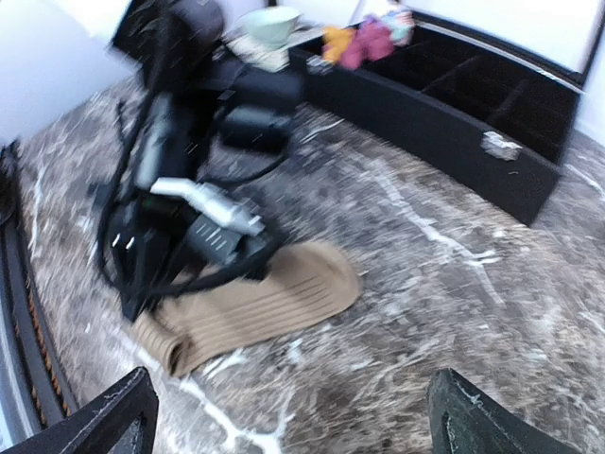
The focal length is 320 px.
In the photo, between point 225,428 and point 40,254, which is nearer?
point 225,428

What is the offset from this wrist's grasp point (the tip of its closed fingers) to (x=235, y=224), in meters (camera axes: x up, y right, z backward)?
(0.054, -0.033, -0.090)

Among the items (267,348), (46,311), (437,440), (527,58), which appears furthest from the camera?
(527,58)

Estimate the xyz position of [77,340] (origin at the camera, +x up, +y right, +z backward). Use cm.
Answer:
(-10.1, -19.2, -23.2)

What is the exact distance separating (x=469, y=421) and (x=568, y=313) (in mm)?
236

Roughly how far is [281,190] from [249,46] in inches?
15.99

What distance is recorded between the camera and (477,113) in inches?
12.02

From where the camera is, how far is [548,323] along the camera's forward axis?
0.673ft

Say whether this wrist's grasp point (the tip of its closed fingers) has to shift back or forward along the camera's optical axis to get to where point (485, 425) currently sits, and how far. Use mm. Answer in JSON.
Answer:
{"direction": "back", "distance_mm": 30}

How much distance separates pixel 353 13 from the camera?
0.604 meters

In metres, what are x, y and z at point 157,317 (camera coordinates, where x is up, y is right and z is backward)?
(-0.073, -0.110, -0.240)

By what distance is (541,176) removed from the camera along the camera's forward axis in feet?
0.736

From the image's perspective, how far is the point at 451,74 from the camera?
1.170 feet

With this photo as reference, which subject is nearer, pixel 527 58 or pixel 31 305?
pixel 31 305

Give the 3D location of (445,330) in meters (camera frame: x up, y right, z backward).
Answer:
(-0.078, 0.115, -0.218)

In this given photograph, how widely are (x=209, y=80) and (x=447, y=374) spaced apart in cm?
23.3

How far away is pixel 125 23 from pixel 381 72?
1.068ft

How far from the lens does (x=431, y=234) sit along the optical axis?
0.897 ft

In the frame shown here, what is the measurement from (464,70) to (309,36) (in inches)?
13.05

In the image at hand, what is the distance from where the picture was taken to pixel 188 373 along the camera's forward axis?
215 millimetres

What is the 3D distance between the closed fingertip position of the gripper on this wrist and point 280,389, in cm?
12.6

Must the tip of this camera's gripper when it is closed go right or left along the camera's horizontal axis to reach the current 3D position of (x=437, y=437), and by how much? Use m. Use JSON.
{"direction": "right", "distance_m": 0.048}

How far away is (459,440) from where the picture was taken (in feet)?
0.248

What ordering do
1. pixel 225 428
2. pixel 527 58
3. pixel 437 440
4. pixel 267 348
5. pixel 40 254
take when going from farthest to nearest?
pixel 527 58, pixel 40 254, pixel 267 348, pixel 225 428, pixel 437 440

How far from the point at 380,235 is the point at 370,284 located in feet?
0.161

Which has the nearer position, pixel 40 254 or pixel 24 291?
pixel 24 291

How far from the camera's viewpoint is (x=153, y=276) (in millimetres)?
219
